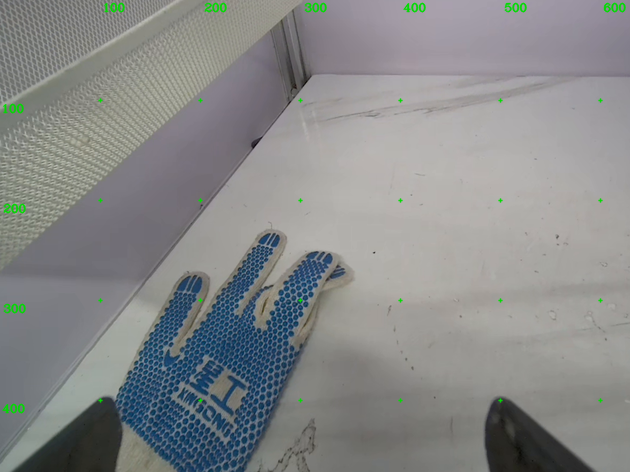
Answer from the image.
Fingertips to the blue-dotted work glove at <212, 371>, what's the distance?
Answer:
16.4 cm.
